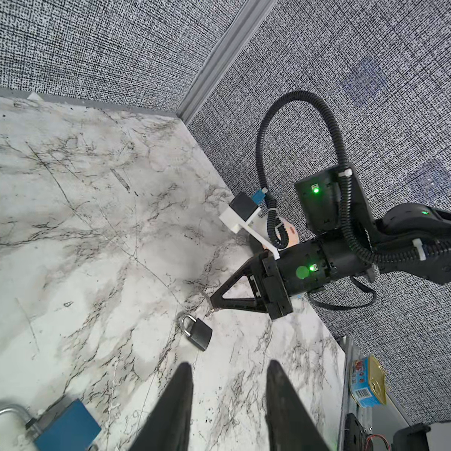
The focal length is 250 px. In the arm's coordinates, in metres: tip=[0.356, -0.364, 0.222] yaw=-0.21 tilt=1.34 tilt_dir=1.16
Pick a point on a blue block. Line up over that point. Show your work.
Blue block: pixel (70, 434)
Going straight down, the gripper lands: below the image
Error right in the image ~ 0.004 m
Error up in the image ~ 0.011 m
Image right, in the arm's axes = (cos(yaw), sin(yaw)) = (cos(-0.21), sin(-0.21)) = (0.978, -0.208)
Image up, in the arm's axes = (-sin(yaw), cos(yaw)) = (0.208, 0.978)
Move = error right * image right + error up * image up = 0.004 * (0.978, -0.208) + 0.011 * (0.208, 0.978) = (0.006, 0.010) m
Goal = tip + move = (0.356, -0.364) + (0.006, 0.010) = (0.362, -0.354) m
Length of the move = sqrt(0.006**2 + 0.010**2) = 0.012 m
Lined up before moving (within 0.02 m)? 0.012 < 0.02, so yes
